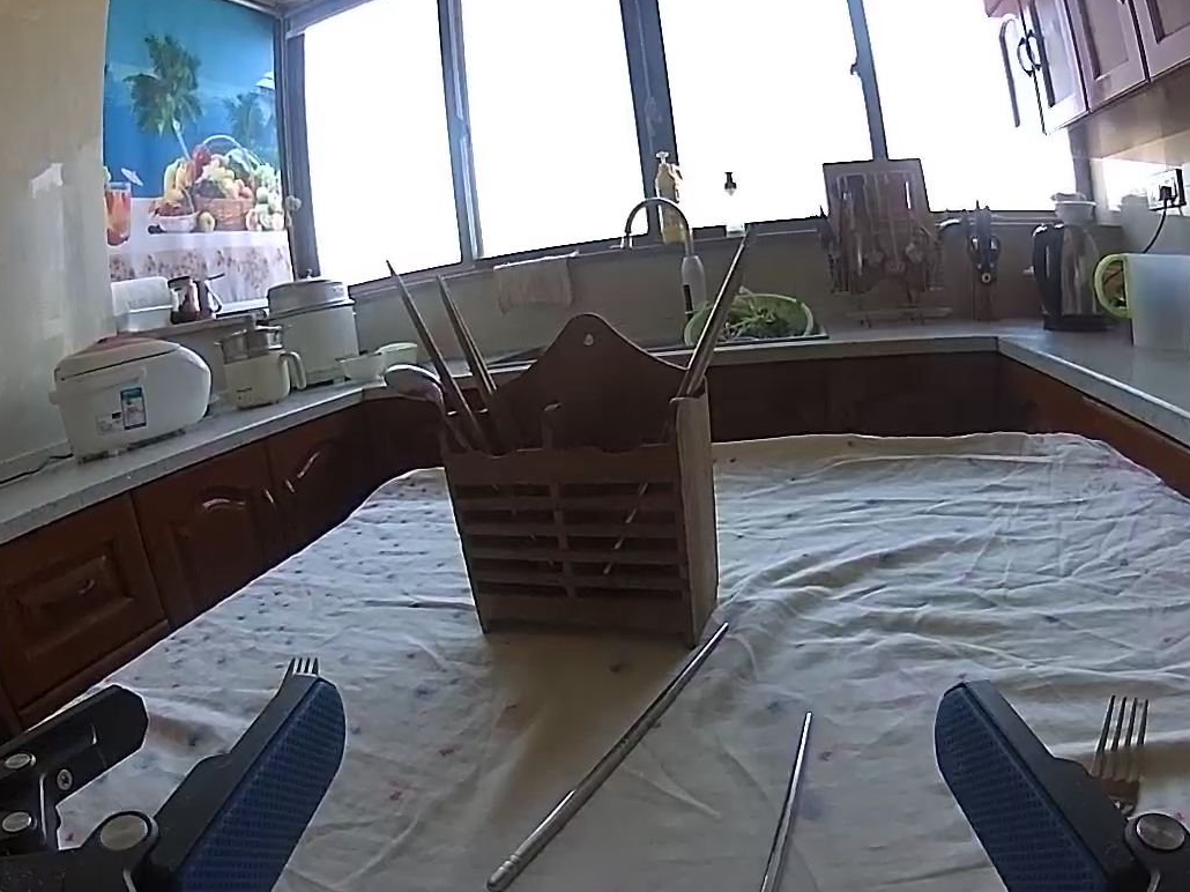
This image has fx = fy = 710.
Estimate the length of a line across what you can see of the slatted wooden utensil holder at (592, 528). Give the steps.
Real size: about 18.8 cm
Edges: (572, 319), (585, 628)
Size in the image = sqrt((585 - 572)^2 + (628 - 319)^2) = 309 px
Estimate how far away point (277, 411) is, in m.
1.390
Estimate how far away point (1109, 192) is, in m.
1.571
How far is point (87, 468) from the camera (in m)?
1.045
